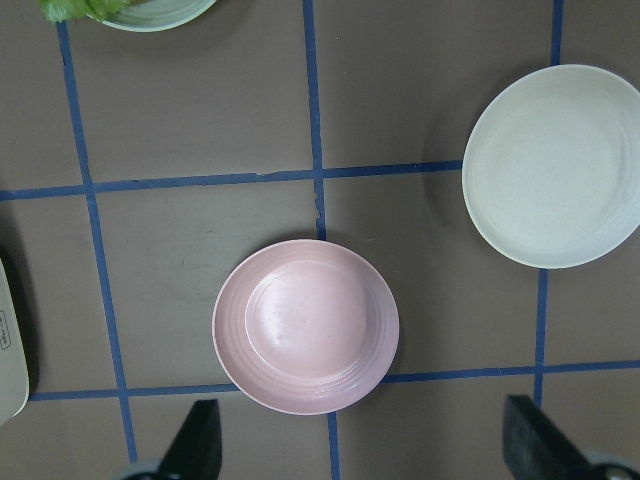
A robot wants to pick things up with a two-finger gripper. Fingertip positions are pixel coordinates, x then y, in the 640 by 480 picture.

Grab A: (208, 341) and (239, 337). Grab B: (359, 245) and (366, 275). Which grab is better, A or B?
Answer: A

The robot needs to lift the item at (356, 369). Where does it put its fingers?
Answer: [[207, 338], [240, 338]]

